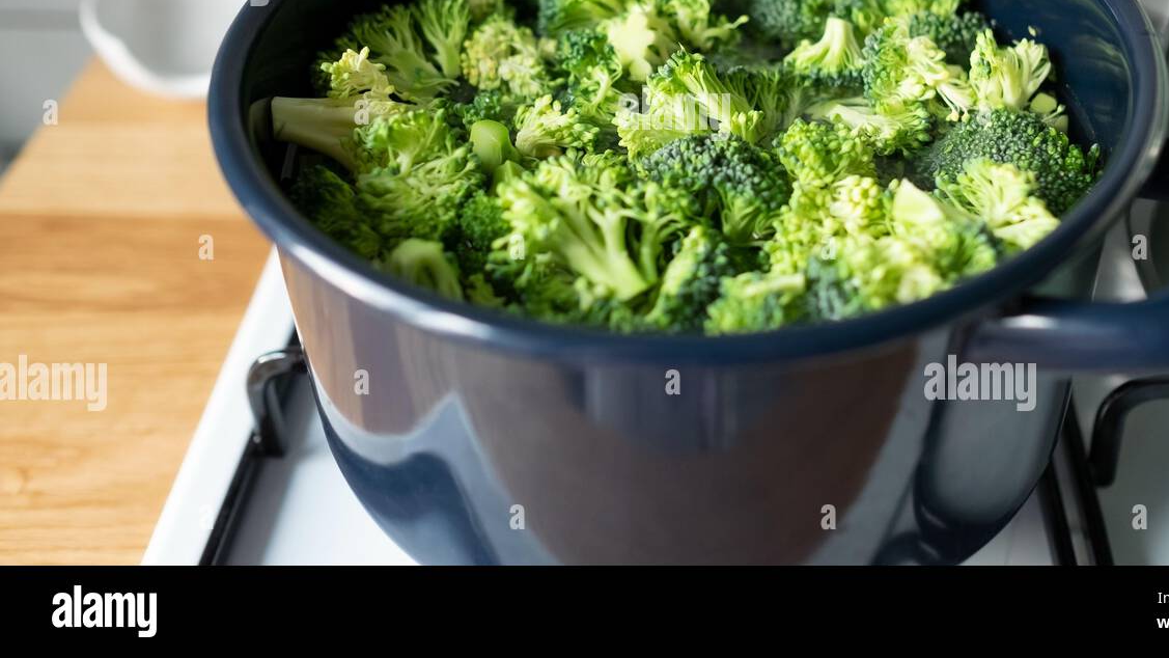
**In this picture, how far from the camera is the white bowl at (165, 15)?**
77.3 cm

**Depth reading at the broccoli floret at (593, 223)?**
47.2 cm

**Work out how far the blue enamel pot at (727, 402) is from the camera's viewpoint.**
41.6 cm

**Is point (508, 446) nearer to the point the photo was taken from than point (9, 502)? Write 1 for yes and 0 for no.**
1

